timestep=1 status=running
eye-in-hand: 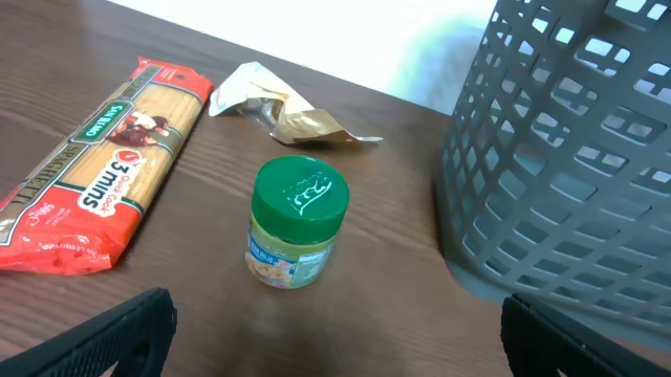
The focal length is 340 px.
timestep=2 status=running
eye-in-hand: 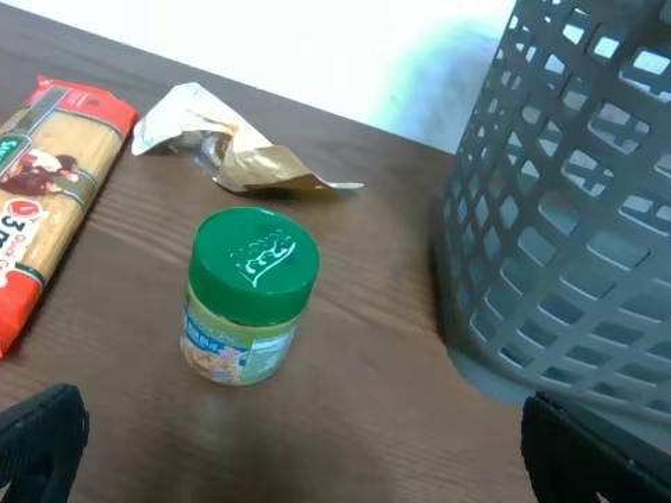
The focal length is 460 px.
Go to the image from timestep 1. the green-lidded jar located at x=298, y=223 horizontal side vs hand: left
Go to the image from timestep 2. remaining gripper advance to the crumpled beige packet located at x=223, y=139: 13.3 in
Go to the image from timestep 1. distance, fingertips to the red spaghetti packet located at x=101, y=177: 9.8 in
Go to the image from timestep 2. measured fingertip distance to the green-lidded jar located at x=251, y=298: 4.7 in
